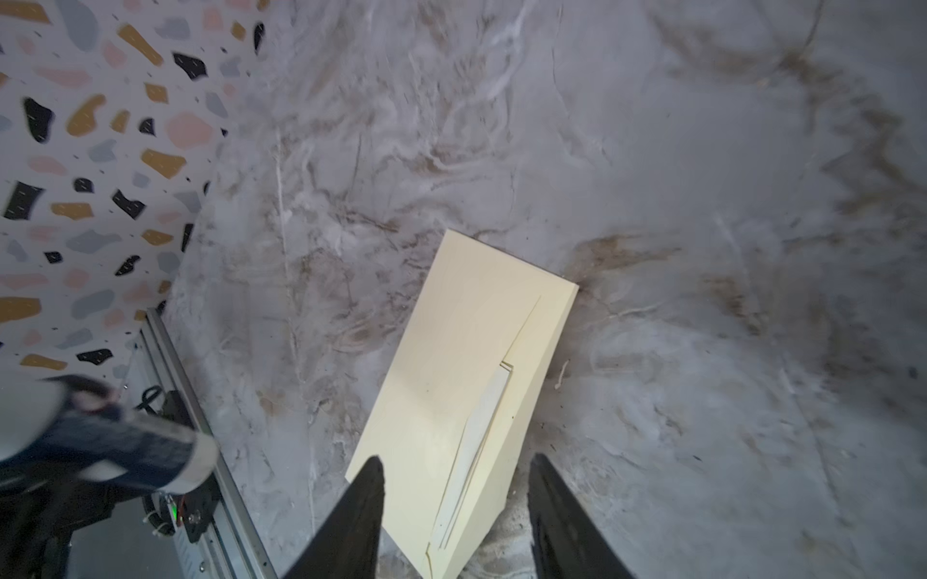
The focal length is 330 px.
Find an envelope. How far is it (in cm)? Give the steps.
Pixel: (445, 429)
Endpoints: (400, 548), (519, 259)
Span in pixels = sqrt((519 - 400)^2 + (548 - 259)^2) = 313 px
Real span ≈ 22.0 cm
Depth = focal length * real span / span in pixels = 330 * 22.0 / 313 = 23.2 cm
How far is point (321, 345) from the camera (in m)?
0.329
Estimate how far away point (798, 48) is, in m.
0.166
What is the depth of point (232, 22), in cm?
53.0
